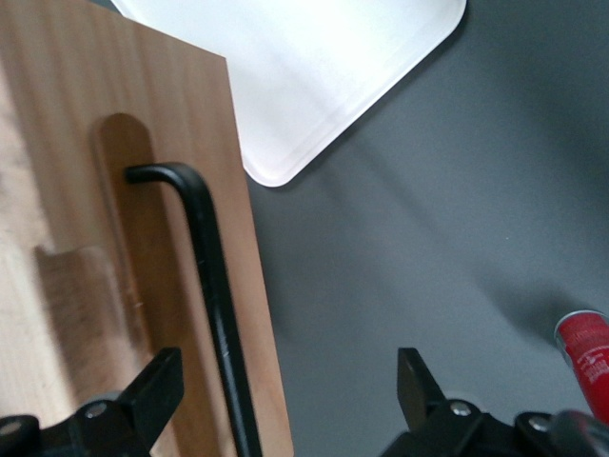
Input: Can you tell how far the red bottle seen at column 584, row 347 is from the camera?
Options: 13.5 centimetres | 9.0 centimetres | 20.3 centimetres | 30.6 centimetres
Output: 30.6 centimetres
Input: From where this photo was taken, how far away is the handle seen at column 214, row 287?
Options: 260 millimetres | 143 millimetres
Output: 143 millimetres
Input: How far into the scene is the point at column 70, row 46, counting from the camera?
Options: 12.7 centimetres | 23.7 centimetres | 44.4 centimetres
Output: 12.7 centimetres
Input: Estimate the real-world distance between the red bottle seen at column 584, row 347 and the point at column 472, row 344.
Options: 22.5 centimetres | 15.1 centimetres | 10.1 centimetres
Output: 10.1 centimetres
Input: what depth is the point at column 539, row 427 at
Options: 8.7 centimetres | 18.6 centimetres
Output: 8.7 centimetres
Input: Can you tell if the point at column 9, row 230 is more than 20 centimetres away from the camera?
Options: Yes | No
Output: No
